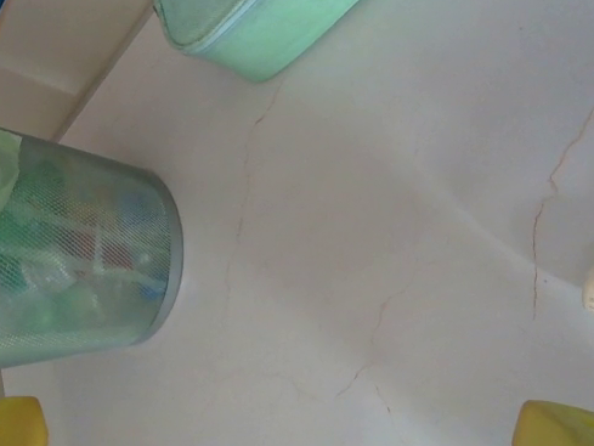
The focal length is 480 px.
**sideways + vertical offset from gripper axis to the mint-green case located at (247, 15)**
Move 1.0 in left and 2.8 in up.

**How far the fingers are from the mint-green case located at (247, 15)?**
It's 13.3 in.

